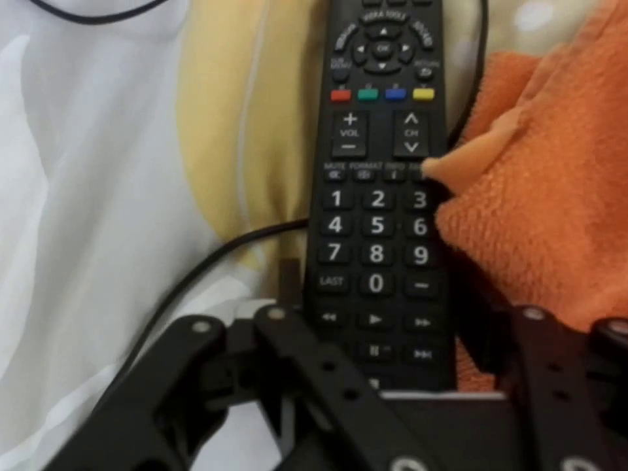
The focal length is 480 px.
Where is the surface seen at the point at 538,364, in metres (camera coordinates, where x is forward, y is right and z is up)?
(0.099, 0.045, -0.026)

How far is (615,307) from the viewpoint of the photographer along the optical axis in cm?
14.7

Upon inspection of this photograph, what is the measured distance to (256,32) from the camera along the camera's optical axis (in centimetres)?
20.0

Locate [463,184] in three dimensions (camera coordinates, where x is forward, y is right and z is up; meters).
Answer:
(0.158, 0.048, 0.016)

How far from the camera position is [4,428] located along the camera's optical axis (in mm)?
177

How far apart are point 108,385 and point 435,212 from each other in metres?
0.134

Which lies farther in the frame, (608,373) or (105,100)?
(105,100)

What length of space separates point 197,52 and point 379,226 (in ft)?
0.341

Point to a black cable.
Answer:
(203, 262)

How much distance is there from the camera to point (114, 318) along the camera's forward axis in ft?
0.603

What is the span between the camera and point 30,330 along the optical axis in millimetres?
184

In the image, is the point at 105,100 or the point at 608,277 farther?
the point at 105,100

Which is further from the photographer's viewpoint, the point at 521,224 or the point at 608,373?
the point at 521,224

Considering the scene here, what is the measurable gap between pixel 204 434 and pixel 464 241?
0.318 ft

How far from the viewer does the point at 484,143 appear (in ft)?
0.517

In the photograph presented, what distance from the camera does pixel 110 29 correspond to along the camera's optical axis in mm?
213

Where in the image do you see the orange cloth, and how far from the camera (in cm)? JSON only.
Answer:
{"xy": [595, 197], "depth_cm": 14.5}

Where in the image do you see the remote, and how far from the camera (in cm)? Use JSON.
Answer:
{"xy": [377, 197], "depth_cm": 17.3}

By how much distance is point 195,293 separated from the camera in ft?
0.610

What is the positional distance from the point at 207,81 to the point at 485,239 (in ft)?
0.397
